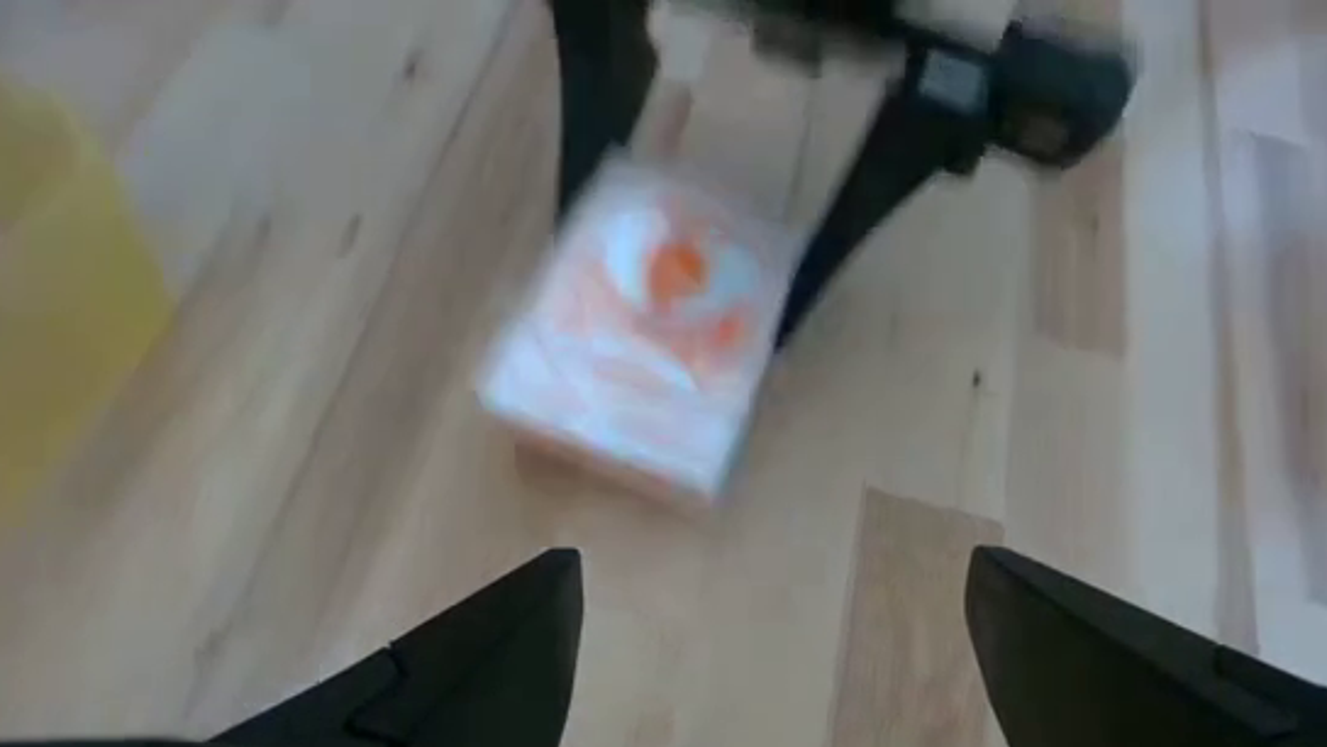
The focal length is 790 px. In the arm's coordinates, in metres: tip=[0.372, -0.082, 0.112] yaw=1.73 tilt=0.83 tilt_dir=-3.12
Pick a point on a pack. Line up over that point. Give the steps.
Pack: at (637, 330)
Going straight down, the gripper lands at: (691, 714)
Offset right in the picture ≈ -0.020 m
Offset up in the picture ≈ 0.093 m
Picture right, in the arm's axes = (cos(yaw), sin(yaw)) = (cos(1.73), sin(1.73)) = (-0.159, 0.987)
Picture up, in the arm's axes = (-sin(yaw), cos(yaw)) = (-0.987, -0.159)
Move = offset right × picture right + offset up × picture up = -0.020 × (-0.159, 0.987) + 0.093 × (-0.987, -0.159) = (-0.089, -0.035) m
New position = tip + move = (0.372, -0.082) + (-0.089, -0.035) = (0.283, -0.117) m
Distance to move = √((-0.089)² + (-0.035)²) = 0.096 m
Lined up to begin with (within 0.02 m)? 0.096 ≥ 0.02, so no
